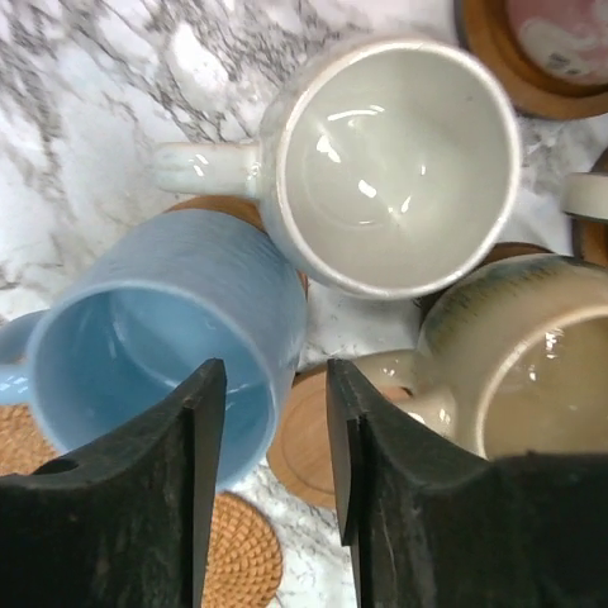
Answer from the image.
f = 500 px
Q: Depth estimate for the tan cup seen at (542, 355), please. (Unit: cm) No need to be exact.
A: 26
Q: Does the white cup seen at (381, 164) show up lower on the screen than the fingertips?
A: no
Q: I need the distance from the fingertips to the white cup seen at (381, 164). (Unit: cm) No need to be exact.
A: 12
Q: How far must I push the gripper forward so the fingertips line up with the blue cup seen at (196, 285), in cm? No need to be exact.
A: 3
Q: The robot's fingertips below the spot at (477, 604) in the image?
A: no
